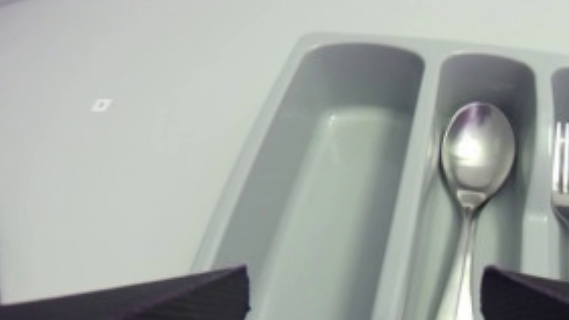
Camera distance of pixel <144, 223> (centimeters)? Around 29.5 cm.
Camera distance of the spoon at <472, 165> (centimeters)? Around 24.5 cm.
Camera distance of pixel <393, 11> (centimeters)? Around 39.8 cm.
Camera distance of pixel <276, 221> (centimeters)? Around 26.0 cm.
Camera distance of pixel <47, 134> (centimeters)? Around 39.0 cm.
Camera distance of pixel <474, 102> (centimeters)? Around 26.3 cm.
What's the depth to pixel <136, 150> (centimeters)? Around 34.4 cm.
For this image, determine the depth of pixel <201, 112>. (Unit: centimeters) Around 35.7 cm.
